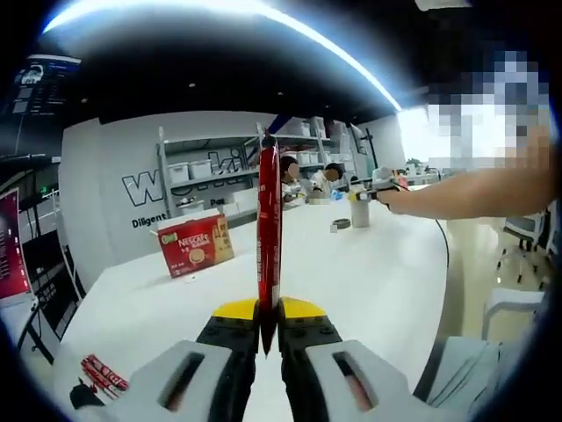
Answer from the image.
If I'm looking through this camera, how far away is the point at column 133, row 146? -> 2019 mm.
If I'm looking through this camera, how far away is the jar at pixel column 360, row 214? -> 669 mm.
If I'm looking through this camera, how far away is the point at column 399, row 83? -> 2564 mm.
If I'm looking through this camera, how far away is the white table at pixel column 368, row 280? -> 328 mm.
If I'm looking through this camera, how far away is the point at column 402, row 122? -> 3968 mm.
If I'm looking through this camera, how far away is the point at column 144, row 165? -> 2168 mm.
